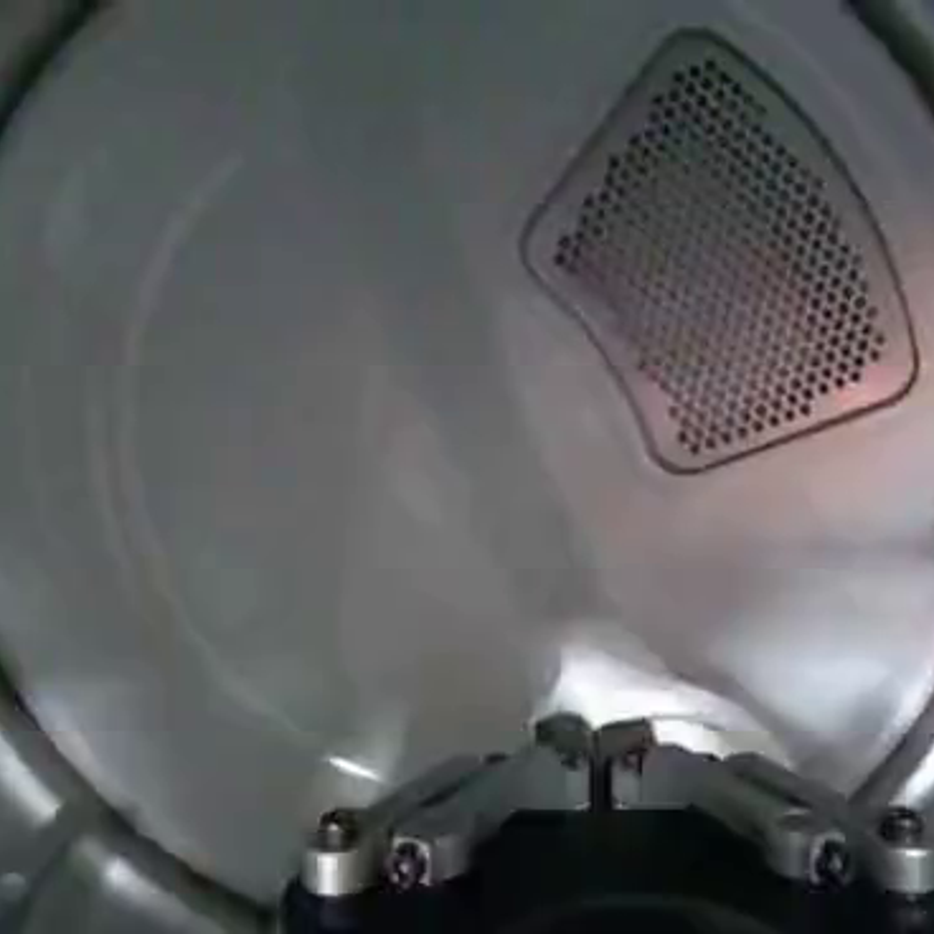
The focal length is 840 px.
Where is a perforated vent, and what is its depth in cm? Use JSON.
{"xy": [701, 244], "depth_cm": 43.6}
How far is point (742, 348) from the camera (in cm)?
44.6
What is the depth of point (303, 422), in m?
0.477
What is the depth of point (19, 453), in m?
0.465
